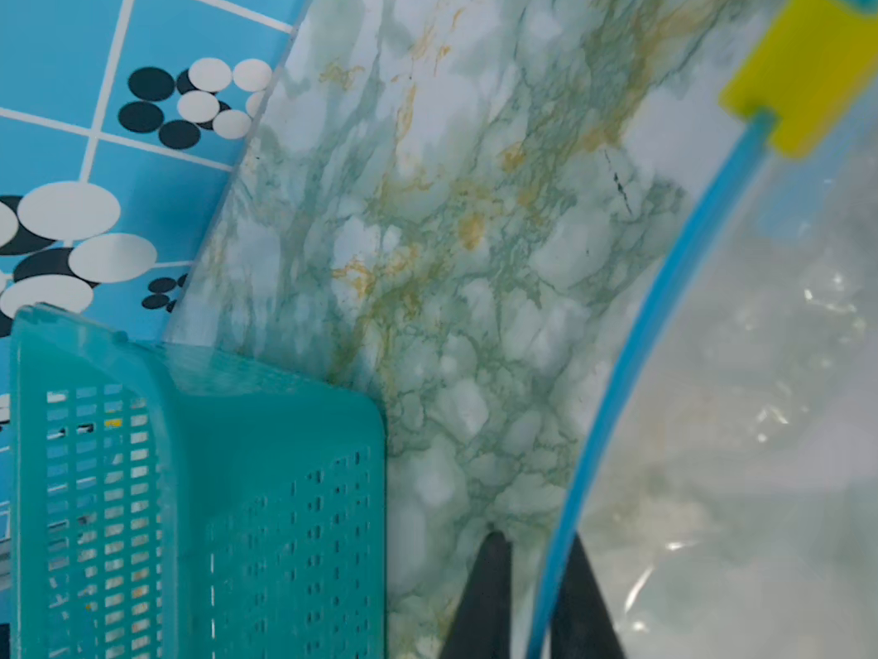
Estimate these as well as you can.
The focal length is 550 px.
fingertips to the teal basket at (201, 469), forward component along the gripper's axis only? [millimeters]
The teal basket at (201, 469): 64 mm.

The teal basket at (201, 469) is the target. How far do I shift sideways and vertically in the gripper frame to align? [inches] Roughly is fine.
It's 4 in to the left and 2 in down in the gripper's frame.

